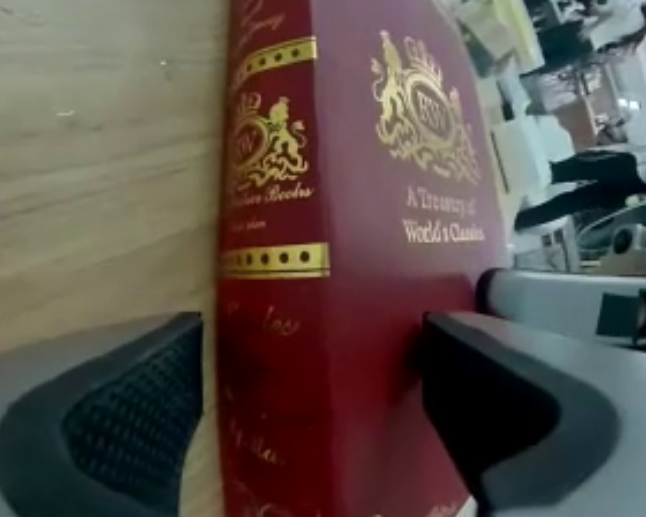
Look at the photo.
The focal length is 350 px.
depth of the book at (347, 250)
approximately 9.6 cm
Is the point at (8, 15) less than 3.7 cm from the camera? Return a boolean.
false
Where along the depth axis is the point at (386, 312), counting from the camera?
approximately 10.7 cm
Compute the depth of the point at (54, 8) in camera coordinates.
approximately 7.0 cm
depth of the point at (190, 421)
approximately 9.3 cm
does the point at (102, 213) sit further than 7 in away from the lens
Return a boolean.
false
